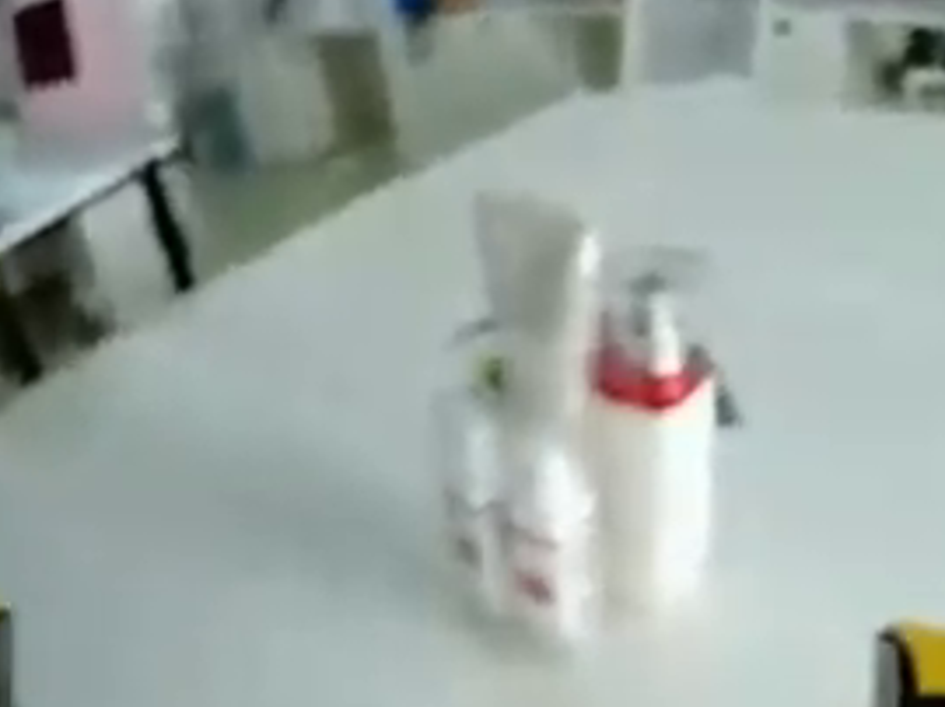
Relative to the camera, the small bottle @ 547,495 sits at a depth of 25.6 cm.
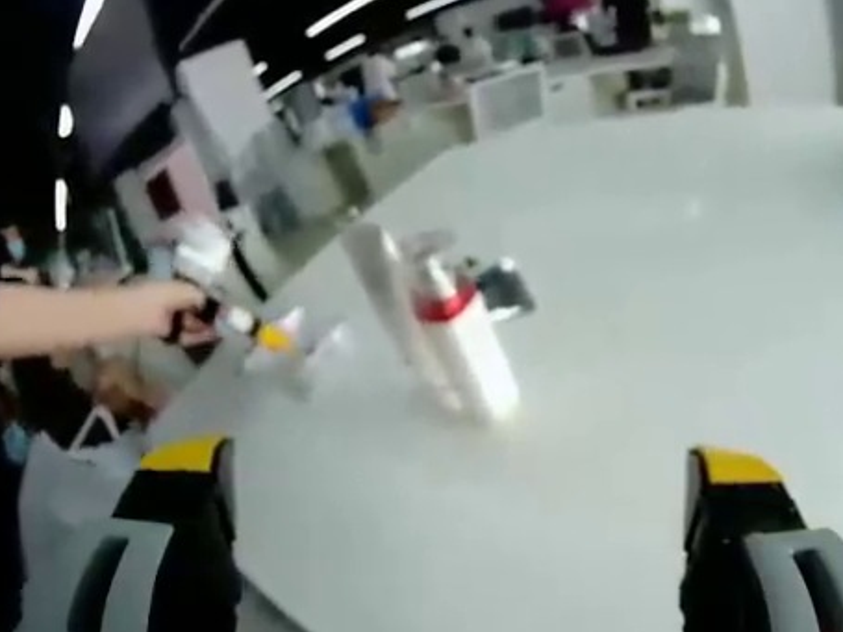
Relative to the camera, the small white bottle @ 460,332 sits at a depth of 25.9 cm.
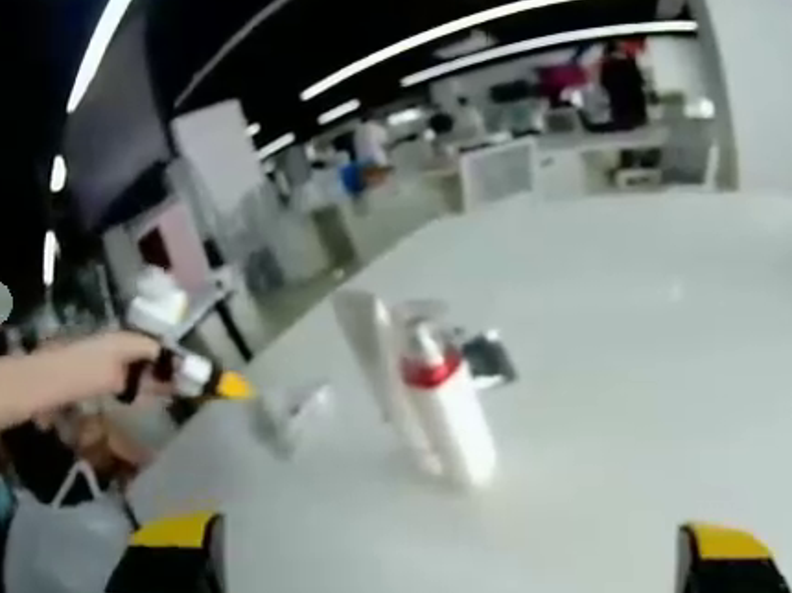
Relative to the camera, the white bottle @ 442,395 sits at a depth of 26.6 cm.
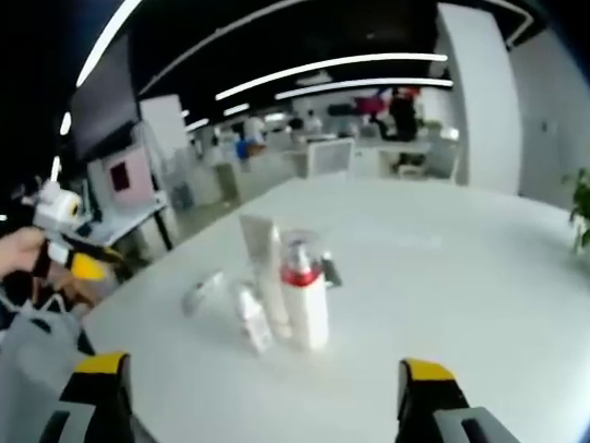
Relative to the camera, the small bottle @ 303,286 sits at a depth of 23.9 cm.
